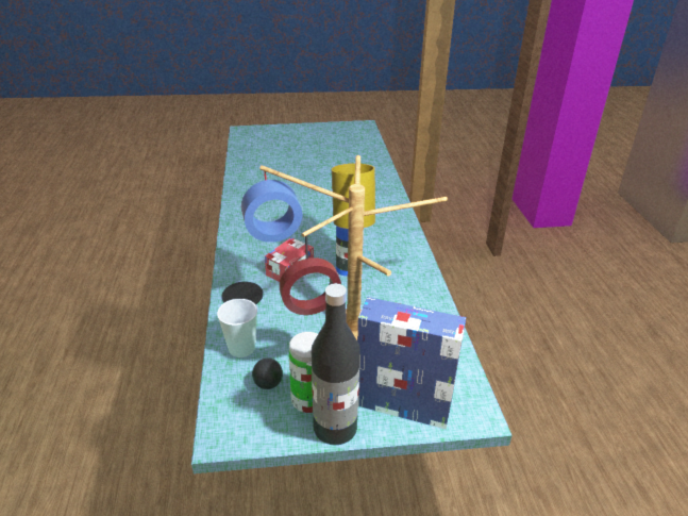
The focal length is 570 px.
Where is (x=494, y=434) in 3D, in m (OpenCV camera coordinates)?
(0.257, 0.300, 0.990)

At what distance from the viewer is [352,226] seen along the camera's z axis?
102.5cm

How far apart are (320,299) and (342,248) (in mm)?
320

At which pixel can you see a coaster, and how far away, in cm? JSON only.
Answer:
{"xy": [242, 292], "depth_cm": 128.6}

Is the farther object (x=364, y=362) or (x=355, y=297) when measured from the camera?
(x=355, y=297)

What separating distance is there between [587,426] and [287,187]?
4.340 feet

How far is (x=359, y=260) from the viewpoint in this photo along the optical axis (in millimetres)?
1058

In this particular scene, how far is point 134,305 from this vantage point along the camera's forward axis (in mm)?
2251

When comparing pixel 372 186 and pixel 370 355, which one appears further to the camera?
pixel 372 186

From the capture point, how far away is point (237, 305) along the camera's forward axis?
1127 millimetres

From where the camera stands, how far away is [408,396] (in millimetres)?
978

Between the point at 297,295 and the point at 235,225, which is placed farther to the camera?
the point at 235,225

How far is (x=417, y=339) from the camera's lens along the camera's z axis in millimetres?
901

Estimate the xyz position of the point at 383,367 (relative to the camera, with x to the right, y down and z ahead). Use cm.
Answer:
(6.5, 18.2, 95.8)

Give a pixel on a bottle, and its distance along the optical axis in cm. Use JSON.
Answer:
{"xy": [335, 372], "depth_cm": 86.6}

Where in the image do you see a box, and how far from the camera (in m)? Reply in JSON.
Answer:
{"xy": [408, 361], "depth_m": 0.932}

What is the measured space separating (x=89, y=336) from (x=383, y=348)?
1552 millimetres

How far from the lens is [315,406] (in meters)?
0.939

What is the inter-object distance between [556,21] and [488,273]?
109.0cm

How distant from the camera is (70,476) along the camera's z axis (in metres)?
1.642
